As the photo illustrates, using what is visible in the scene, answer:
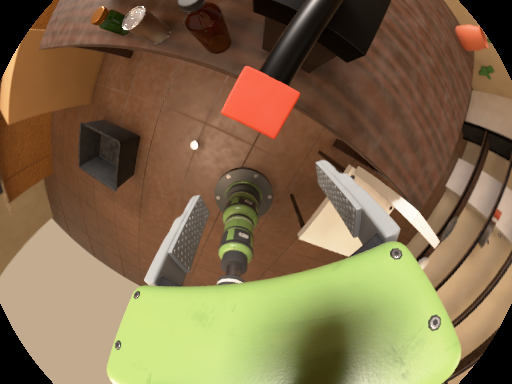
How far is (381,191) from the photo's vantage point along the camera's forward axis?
0.467 meters

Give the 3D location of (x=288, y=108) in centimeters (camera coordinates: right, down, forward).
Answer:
(2.3, -5.8, 10.6)

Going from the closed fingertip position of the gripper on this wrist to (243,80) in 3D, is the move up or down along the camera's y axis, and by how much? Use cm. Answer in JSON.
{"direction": "up", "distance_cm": 7.4}

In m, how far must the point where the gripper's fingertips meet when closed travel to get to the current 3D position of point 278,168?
1.011

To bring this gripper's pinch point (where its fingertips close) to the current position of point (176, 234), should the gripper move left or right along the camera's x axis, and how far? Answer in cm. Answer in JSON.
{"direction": "left", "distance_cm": 5.6}

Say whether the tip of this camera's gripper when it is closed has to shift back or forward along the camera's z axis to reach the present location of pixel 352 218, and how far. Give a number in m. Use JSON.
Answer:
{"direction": "back", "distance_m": 0.067}

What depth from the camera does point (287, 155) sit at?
3.579 ft

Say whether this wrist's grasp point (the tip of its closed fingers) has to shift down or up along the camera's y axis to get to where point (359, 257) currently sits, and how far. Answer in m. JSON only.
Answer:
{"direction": "down", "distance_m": 0.022}

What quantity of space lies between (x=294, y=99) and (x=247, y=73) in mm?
37

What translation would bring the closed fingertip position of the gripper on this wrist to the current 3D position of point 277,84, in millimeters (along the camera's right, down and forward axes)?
(12, -71, -48)

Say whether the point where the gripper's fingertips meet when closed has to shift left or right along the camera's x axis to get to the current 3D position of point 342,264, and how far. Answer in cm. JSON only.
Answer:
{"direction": "right", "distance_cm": 2.2}

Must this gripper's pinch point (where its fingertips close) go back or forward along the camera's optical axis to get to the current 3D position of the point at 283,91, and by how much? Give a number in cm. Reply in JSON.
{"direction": "back", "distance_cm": 4.6}

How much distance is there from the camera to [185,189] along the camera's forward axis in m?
1.210

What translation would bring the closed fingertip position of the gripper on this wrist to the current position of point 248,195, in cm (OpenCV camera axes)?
(-4.8, 2.3, 87.1)

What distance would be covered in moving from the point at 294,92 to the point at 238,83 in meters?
0.039

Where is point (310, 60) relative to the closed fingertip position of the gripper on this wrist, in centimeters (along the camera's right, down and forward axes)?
(8.0, -19.8, 4.5)

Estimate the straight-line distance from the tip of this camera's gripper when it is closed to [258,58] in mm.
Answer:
258

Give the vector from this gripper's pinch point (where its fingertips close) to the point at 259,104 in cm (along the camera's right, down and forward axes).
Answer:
(0.0, -5.8, -4.2)

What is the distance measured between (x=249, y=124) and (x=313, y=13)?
0.106 metres

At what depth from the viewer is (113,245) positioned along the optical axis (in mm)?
1592
